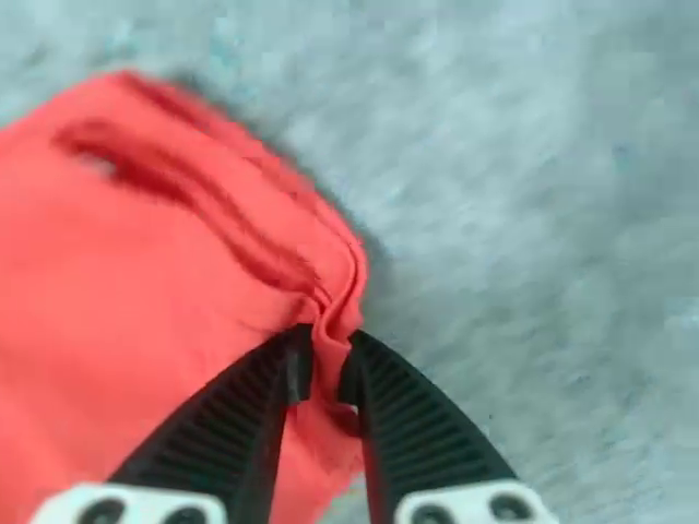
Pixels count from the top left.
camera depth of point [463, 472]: 3.3 in
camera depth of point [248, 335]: 5.7 in
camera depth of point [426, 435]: 3.7 in
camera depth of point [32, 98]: 5.1 in
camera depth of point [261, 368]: 4.5 in
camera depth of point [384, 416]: 3.9 in
